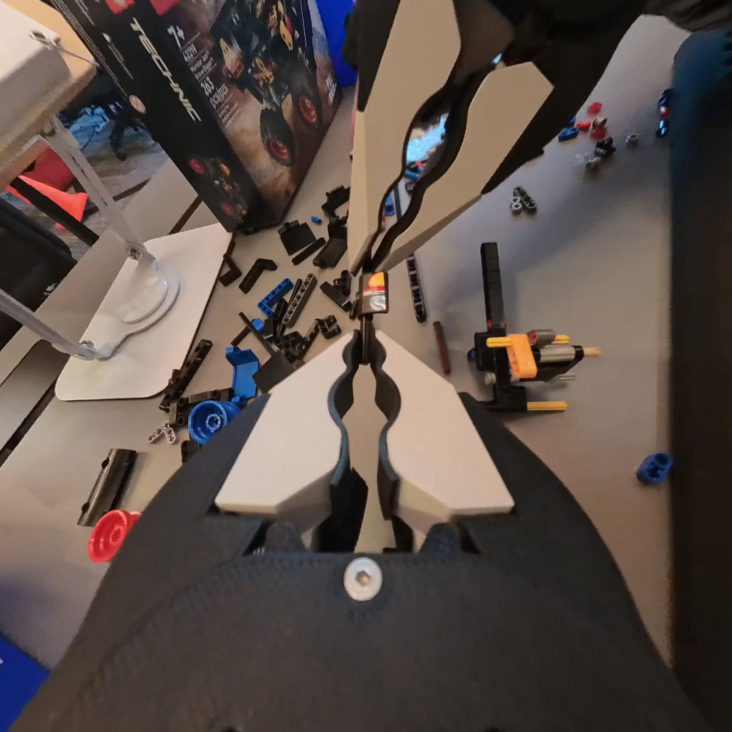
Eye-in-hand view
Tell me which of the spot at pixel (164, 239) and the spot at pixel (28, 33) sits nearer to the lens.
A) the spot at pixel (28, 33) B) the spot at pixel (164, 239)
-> A) the spot at pixel (28, 33)
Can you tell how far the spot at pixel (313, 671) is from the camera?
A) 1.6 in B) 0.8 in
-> A) 1.6 in
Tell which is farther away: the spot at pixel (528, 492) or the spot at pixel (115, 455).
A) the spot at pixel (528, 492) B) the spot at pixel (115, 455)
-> B) the spot at pixel (115, 455)
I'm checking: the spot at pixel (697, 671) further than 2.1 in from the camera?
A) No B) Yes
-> B) Yes
